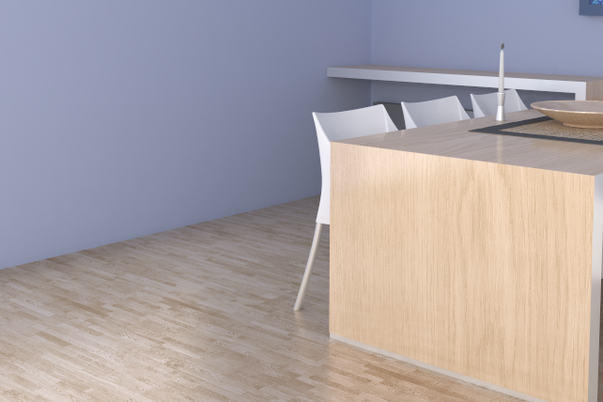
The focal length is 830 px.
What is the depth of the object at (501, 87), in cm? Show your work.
Edge pixels: (502, 42), (500, 121)
Physical size ≈ 34.5 cm
Size in the image = √((502 − 500)² + (121 − 42)²) = 79 px
Distance = focal length × physical size ÷ size in the image = 830 × 34.5 ÷ 79 = 362.5 cm
